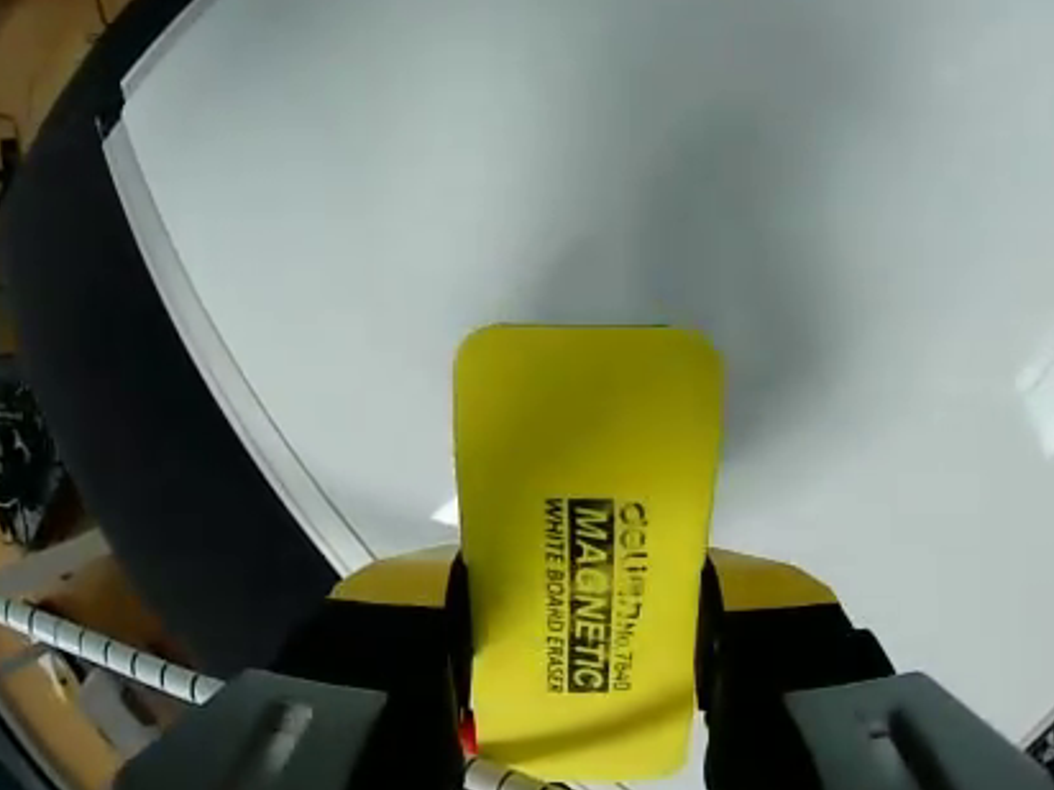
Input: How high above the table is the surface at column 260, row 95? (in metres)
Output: 0.000 metres
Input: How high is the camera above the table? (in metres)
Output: 0.163 metres
